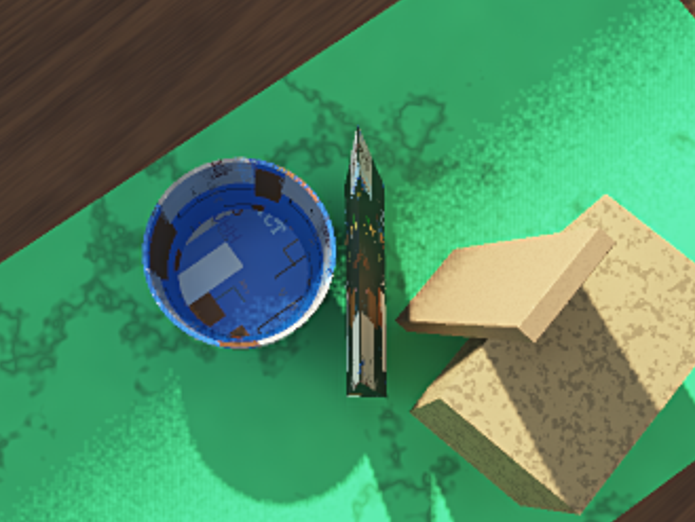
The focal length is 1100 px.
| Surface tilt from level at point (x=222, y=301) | 0° |
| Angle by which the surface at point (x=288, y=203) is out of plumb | 12° |
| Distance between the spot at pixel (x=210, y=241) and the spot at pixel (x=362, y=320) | 12.4 centimetres |
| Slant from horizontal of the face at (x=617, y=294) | 0° |
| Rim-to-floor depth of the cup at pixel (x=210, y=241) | 5.6 centimetres |
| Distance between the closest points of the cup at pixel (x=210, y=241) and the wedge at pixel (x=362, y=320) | 0.8 centimetres |
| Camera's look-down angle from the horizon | 79° |
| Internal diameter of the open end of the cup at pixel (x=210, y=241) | 8.5 centimetres |
